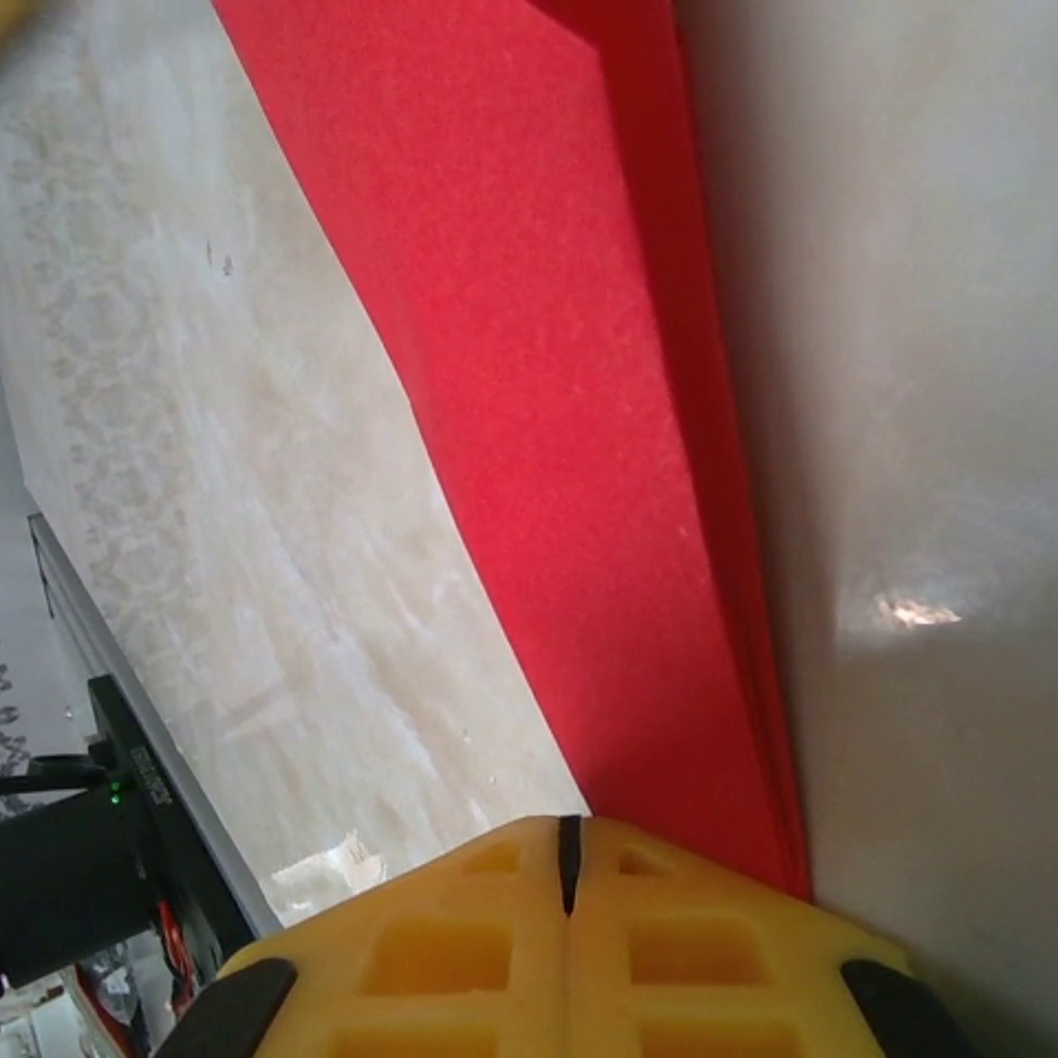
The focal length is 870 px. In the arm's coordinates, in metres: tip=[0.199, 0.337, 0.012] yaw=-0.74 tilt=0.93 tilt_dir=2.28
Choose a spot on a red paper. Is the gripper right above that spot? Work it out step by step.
Red paper: pixel (492, 153)
Where the gripper would land: (611, 846)
Error right in the image ~ -0.007 m
Error up in the image ~ 0.070 m
Image right, in the arm's axes = (cos(yaw), sin(yaw)) = (cos(-0.74), sin(-0.74)) = (0.738, -0.674)
Image up, in the arm's axes = (-sin(yaw), cos(yaw)) = (0.674, 0.738)
Move = error right * image right + error up * image up = -0.007 * (0.738, -0.674) + 0.070 * (0.674, 0.738) = (0.042, 0.056) m
Goal = tip + move = (0.199, 0.337) + (0.042, 0.056) = (0.241, 0.393) m
Length of the move = sqrt(0.042**2 + 0.056**2) = 0.070 m
Lined up (within 0.02 m)? 0.070 >= 0.02, so no
